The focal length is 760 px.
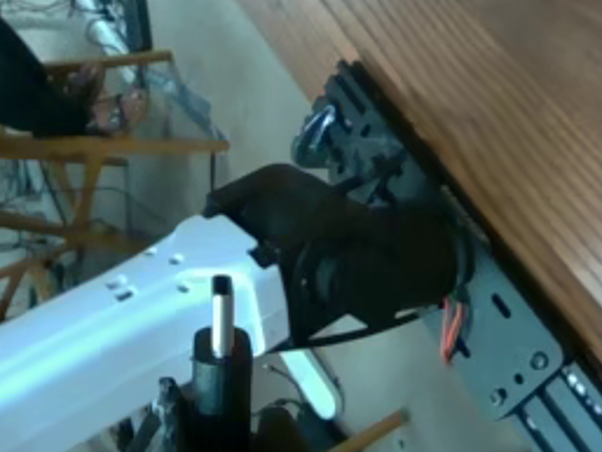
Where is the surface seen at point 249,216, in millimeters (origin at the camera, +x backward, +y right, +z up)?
(-380, -26, 5)

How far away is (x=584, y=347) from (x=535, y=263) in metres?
0.053

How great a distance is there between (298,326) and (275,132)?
1706 mm

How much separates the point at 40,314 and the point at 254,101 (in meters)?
1.821

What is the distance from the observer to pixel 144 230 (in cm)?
265.6

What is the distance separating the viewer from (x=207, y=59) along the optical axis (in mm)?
2285

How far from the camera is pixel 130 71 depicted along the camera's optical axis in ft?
8.667

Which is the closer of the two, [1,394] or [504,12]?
[1,394]

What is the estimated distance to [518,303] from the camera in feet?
1.414

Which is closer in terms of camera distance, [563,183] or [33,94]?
[563,183]

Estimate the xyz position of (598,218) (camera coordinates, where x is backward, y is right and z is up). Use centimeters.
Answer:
(-42.0, 15.8, 0.5)

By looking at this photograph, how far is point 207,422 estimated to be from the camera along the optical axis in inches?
3.41

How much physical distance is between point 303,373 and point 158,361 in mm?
1697

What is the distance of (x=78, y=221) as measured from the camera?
252.7 centimetres

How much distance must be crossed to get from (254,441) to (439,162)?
43.0 centimetres

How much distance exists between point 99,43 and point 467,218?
102.40 inches

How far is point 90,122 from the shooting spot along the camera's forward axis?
2.341 m

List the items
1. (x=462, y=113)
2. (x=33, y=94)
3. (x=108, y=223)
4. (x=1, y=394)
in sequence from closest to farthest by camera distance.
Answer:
(x=1, y=394)
(x=462, y=113)
(x=33, y=94)
(x=108, y=223)

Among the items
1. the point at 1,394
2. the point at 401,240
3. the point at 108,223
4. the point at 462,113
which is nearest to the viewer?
the point at 1,394

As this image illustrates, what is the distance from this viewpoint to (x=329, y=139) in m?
0.550

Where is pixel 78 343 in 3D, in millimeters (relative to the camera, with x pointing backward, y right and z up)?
(-318, -94, -49)

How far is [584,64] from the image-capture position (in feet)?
1.363

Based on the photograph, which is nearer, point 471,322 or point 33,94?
point 471,322
